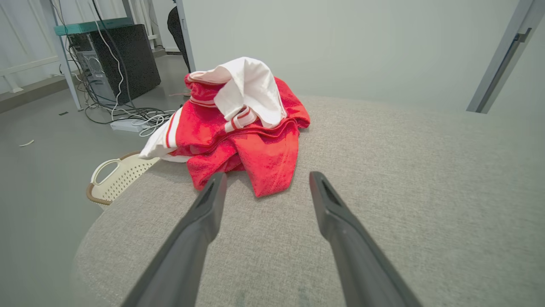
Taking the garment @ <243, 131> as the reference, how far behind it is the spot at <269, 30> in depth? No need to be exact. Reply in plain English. Depth difference is 45 centimeters.
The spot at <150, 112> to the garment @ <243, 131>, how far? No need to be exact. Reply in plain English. Roughly 141 centimeters.
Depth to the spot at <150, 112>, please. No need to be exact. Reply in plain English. Maybe 138 centimeters.
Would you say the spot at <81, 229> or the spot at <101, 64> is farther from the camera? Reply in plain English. The spot at <101, 64> lies farther out.
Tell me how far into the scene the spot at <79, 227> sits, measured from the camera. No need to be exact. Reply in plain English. Estimated at 71 centimeters.
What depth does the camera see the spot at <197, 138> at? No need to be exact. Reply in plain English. About 23 centimeters.
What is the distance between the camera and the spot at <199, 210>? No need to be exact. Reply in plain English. That's 8 centimeters.
